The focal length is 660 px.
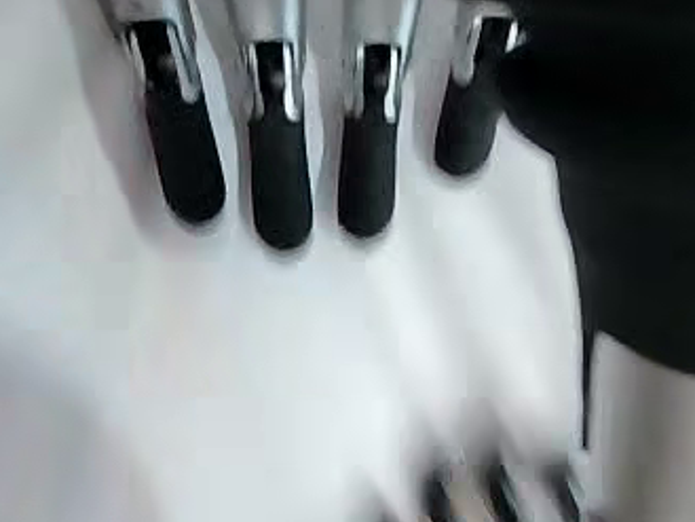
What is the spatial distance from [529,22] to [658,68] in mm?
12

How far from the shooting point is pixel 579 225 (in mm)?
71

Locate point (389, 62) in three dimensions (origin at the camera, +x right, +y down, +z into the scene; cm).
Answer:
(1.0, -4.7, 16.0)

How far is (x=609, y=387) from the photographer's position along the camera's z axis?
79 millimetres

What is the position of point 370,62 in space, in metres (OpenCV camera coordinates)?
(0.005, -0.048, 0.160)

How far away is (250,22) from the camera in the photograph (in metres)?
0.14

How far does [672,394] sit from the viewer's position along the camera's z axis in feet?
0.24

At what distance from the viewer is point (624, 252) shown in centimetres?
6.8

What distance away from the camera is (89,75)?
173mm

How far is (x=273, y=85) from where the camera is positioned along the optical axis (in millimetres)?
157

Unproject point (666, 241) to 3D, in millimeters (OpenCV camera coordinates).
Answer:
(29, -2, 64)

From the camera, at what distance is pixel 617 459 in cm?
8.1

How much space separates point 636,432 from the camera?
0.08 metres
